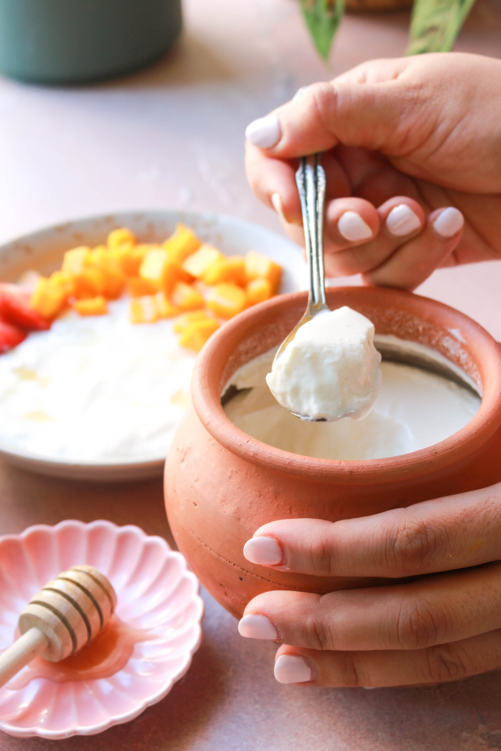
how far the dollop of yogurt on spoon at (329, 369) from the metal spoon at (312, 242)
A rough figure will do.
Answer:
Approximately 7 centimetres
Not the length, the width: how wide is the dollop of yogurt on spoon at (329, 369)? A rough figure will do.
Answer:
Approximately 4 centimetres
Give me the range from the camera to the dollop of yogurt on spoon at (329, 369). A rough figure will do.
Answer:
Approximately 34 centimetres
